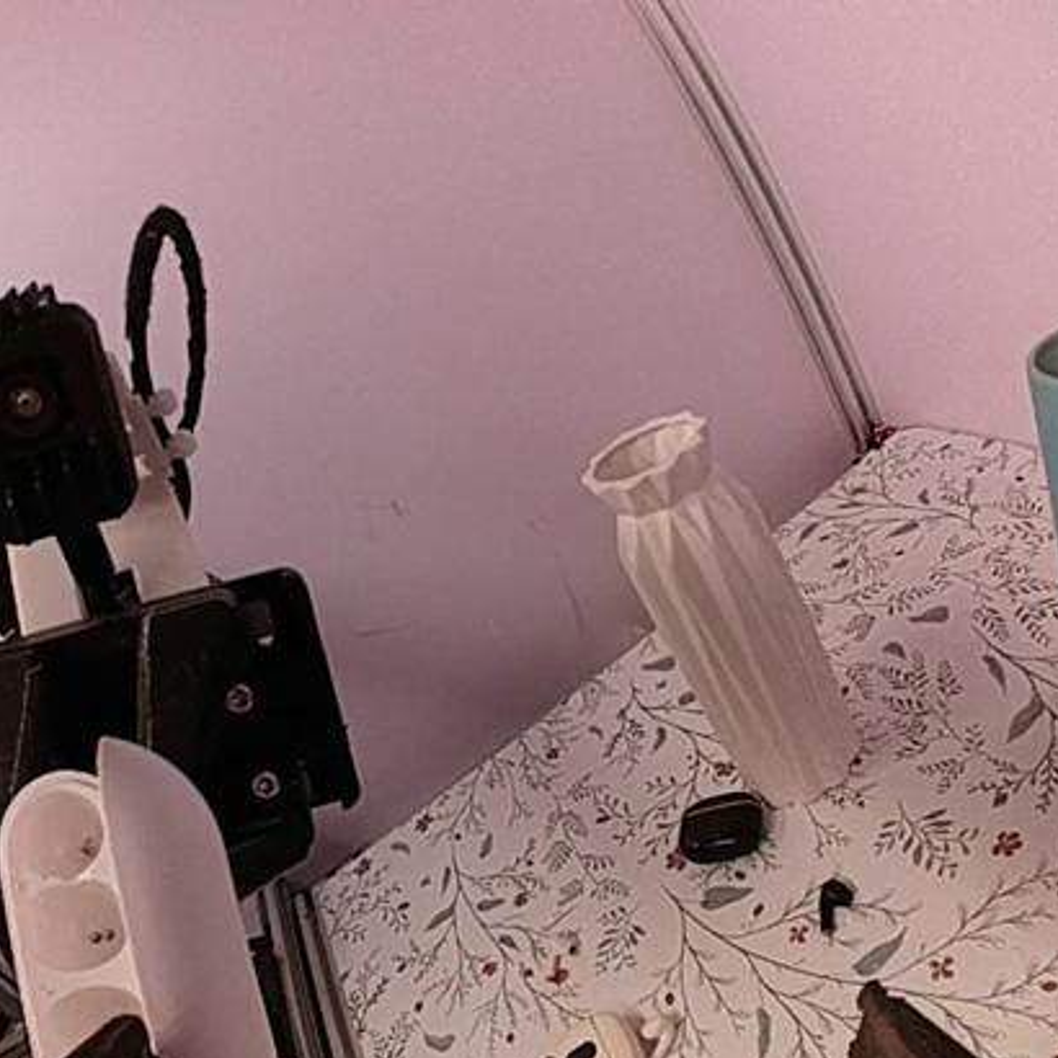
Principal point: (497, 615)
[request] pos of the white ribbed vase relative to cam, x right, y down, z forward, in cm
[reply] (11.9, 0.3, 44.8)
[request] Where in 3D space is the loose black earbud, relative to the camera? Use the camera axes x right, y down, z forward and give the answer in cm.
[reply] (18.4, 15.7, 43.9)
